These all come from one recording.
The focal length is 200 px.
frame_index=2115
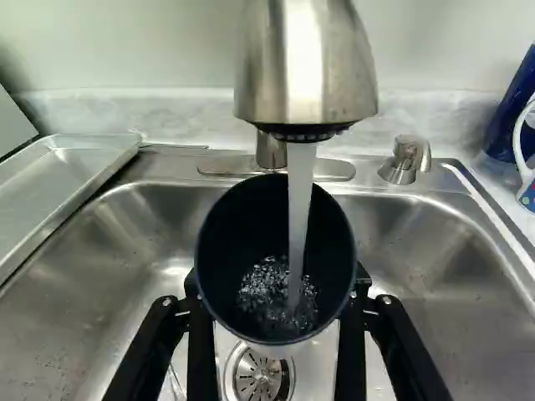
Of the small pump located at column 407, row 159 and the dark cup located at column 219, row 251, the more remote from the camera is the small pump.
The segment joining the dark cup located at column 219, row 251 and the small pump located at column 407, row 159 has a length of eleven inches.
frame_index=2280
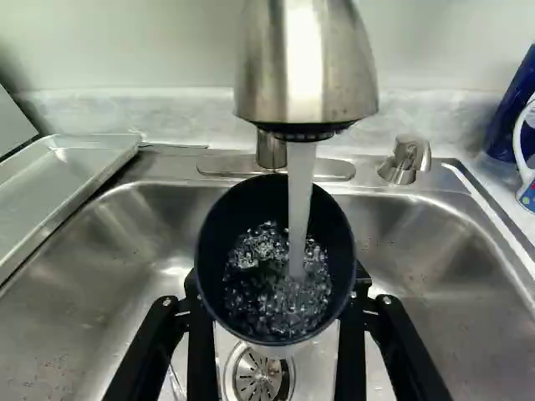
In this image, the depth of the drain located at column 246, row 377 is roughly twelve inches.
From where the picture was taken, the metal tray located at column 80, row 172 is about fourteen inches away.
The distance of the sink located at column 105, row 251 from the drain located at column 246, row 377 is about twelve inches.
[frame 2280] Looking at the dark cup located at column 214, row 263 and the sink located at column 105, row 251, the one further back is the sink.
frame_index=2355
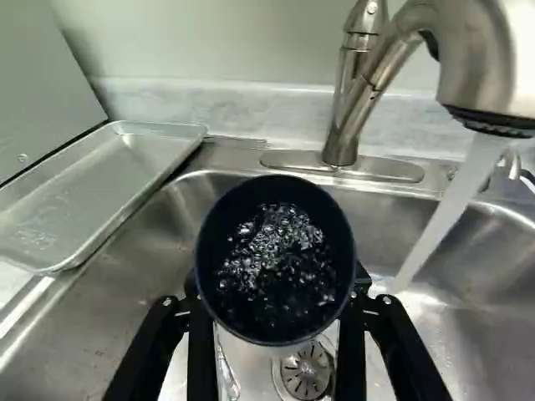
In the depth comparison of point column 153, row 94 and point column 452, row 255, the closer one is point column 452, row 255.
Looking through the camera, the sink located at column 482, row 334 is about twelve inches away.
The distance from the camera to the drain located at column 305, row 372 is twelve inches.
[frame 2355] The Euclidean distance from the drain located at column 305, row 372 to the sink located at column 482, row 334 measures eleven inches.
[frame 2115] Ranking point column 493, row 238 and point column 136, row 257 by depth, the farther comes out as point column 136, row 257.
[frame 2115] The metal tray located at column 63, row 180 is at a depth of thirteen inches.
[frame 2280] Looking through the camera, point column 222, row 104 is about fourteen inches away.
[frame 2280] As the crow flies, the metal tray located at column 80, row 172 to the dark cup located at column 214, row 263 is fifteen inches.
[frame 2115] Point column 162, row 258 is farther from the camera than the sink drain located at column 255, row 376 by four inches.
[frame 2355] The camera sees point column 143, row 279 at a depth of twelve inches.
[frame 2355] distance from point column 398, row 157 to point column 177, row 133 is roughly seventeen inches
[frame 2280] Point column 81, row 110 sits fifteen inches from the camera.
